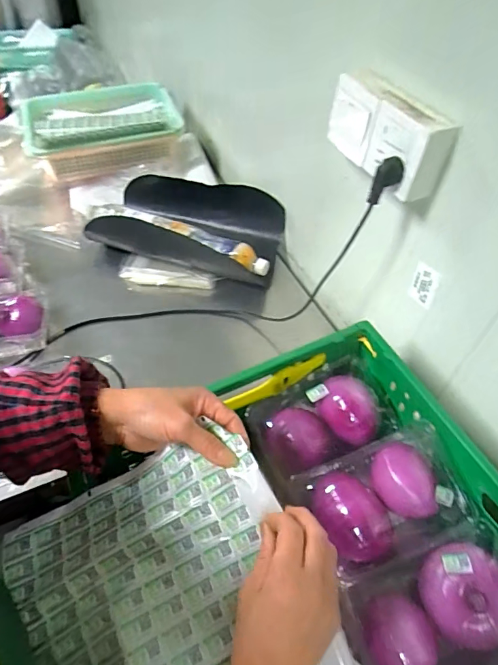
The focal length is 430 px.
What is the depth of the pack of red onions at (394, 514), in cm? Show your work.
Endpoints: (295, 502), (437, 440)
Physical size ≈ 17.0 cm
Apparent size = √((437 - 295)² + (502 - 440)²) = 155 px
Distance from the camera = focal length · physical size / apparent size = 430 · 17.0 / 155 = 47.2 cm
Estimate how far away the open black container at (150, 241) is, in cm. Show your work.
Endpoints: (85, 226), (272, 278)
Physical size ≈ 39.6 cm
Apparent size = √((272 - 85)² + (278 - 226)²) = 194 px
Distance from the camera = focal length · physical size / apparent size = 430 · 39.6 / 194 = 87.8 cm
